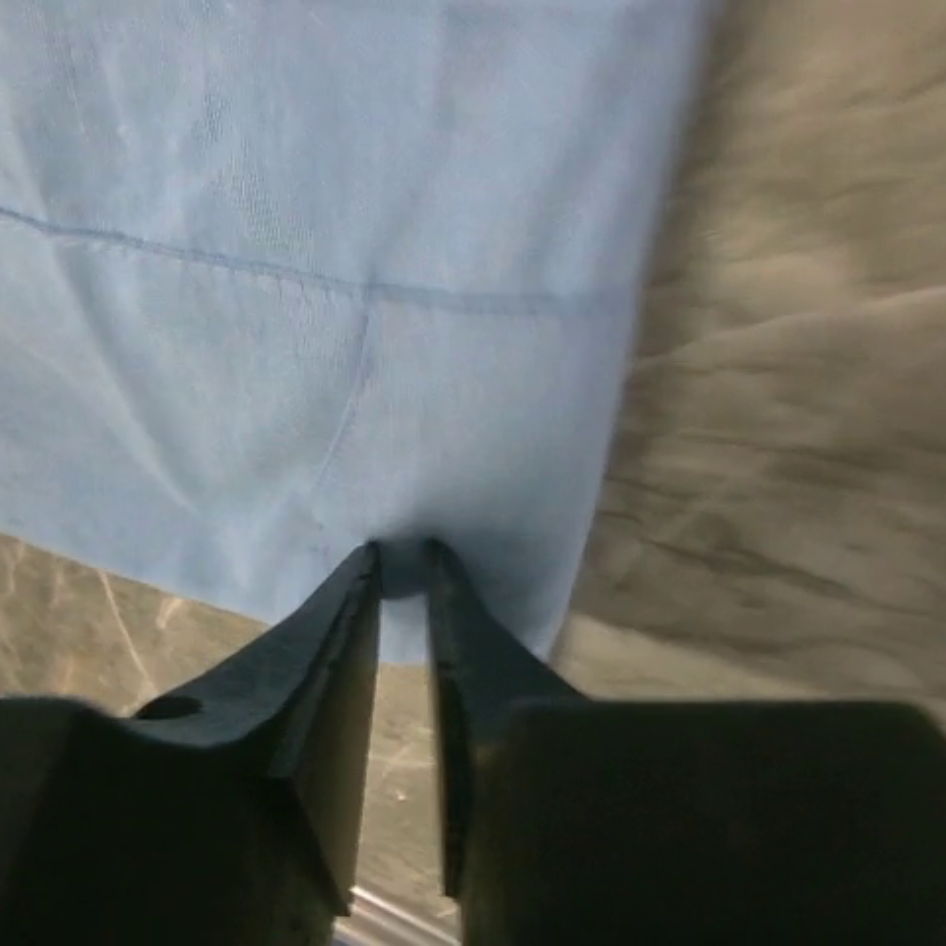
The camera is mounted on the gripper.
the blue fabric @ 205,296 lateral offset from jaws (centimeters): 3.4 left
